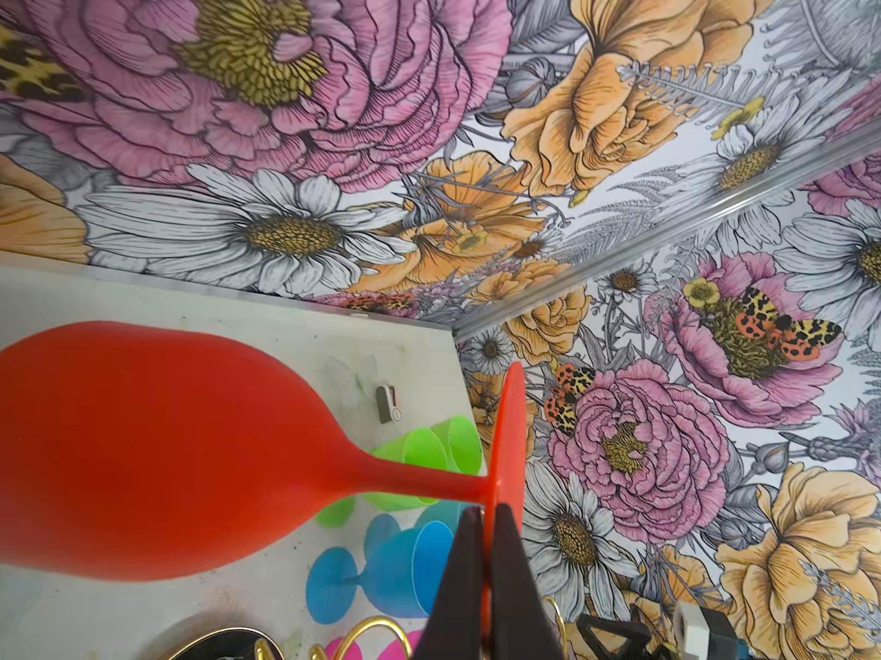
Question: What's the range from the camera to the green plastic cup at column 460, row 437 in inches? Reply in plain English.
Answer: 21.0 in, roughly.

